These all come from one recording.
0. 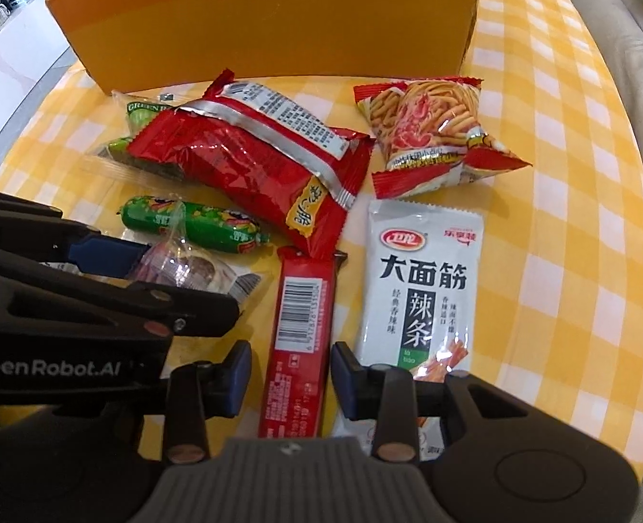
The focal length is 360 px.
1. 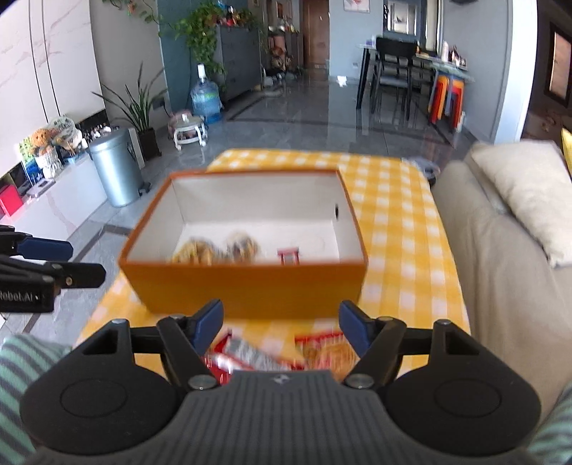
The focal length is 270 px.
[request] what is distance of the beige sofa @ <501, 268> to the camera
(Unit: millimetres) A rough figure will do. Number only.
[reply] 431
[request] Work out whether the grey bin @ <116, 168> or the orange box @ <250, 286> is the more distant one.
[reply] grey bin
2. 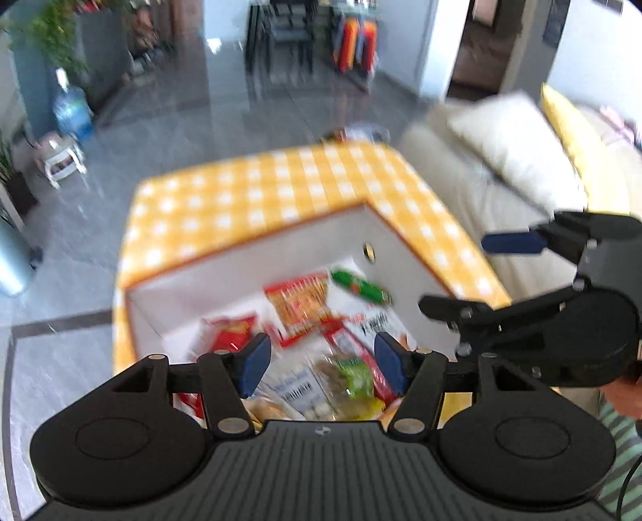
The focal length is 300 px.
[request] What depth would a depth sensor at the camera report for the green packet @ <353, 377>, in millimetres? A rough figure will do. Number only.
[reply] 277
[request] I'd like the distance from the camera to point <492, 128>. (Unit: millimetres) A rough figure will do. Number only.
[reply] 598
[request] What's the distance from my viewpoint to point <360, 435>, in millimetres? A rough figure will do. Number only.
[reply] 58
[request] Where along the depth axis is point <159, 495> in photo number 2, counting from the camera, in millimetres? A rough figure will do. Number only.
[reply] 36
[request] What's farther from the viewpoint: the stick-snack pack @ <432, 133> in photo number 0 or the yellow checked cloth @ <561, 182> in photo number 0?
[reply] yellow checked cloth
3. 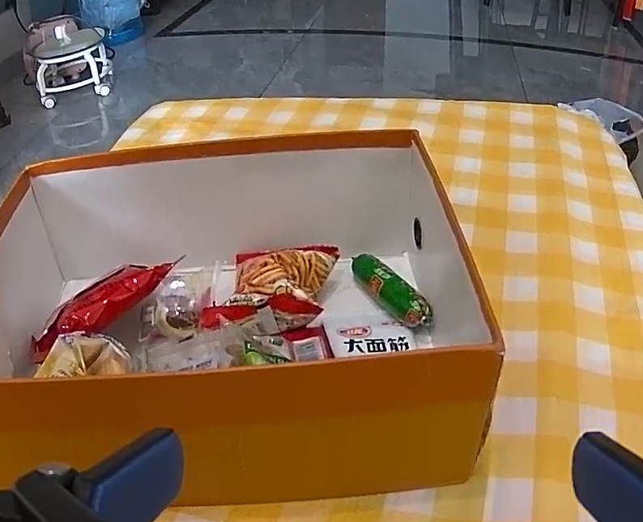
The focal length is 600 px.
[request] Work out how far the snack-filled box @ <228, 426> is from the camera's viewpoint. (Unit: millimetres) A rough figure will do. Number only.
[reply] 272
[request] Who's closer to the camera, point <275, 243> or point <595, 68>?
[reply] point <275, 243>
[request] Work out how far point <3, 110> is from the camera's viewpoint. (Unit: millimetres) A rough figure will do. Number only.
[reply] 1732
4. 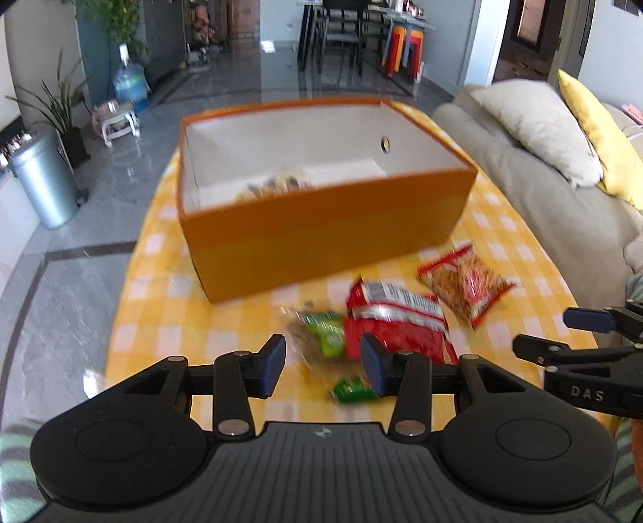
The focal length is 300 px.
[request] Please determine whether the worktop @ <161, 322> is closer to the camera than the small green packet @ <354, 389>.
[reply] Nope
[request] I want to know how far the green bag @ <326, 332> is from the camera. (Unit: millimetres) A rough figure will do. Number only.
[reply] 229
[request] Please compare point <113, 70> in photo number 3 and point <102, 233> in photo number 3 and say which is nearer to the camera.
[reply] point <102, 233> in photo number 3
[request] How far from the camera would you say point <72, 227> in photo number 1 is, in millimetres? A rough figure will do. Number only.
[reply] 1151
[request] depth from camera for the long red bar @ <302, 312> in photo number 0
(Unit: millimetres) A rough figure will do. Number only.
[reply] 159
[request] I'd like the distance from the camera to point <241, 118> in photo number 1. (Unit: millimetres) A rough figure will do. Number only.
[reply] 2325
